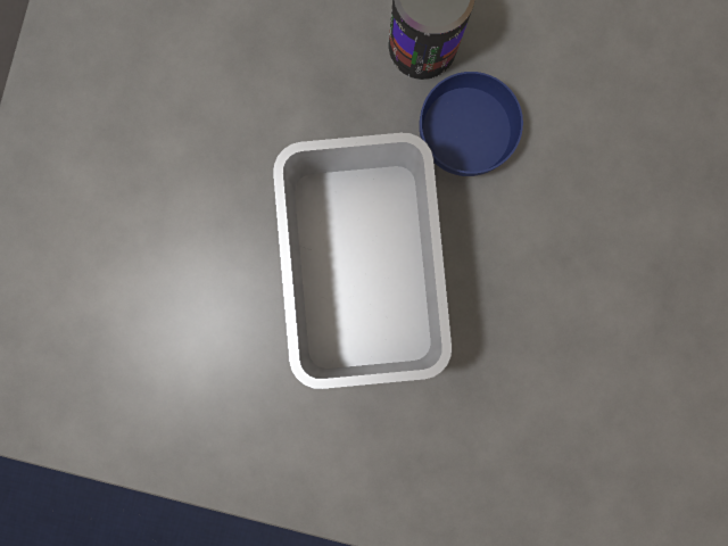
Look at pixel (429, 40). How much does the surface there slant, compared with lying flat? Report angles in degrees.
90 deg
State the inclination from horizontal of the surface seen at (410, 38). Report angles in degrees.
90 deg
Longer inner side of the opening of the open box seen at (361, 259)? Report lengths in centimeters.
18.5 cm
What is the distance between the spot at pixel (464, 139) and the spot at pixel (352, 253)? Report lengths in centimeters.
15.4 cm
